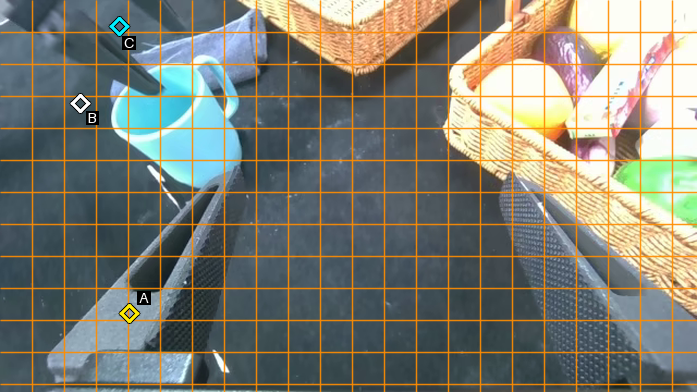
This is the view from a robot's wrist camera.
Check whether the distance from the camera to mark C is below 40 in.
yes
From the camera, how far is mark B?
17.4 in
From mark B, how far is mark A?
19.4 in
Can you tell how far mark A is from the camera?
2.9 in
